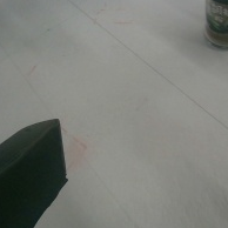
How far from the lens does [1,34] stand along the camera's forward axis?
1.037ft

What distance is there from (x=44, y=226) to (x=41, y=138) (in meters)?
0.127

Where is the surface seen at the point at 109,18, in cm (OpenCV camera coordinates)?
(-0.3, -10.3, 28.0)

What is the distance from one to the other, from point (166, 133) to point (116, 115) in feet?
0.146

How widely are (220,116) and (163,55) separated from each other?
8.1 centimetres

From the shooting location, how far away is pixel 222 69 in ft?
0.663

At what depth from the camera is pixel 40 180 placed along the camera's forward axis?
0.254 feet

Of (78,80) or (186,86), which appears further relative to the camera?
(78,80)

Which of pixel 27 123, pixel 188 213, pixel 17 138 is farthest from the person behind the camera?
pixel 27 123

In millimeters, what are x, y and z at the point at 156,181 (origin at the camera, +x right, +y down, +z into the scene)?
(30, 46, 173)

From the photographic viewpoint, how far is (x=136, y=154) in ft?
0.617

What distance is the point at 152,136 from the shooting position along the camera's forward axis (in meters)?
0.191

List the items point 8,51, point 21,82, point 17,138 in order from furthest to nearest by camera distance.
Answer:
1. point 8,51
2. point 21,82
3. point 17,138

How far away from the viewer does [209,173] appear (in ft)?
0.534

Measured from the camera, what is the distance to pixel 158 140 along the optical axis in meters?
0.188

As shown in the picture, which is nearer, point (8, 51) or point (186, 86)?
point (186, 86)

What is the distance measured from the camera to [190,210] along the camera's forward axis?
0.510ft

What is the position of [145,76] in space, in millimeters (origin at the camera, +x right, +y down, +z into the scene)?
(28, -32, 223)

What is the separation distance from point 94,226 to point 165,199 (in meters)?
0.049

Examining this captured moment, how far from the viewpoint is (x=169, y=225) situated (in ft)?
0.512

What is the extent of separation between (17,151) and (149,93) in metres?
0.153

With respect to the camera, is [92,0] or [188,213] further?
[92,0]

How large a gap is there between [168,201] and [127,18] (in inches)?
7.60
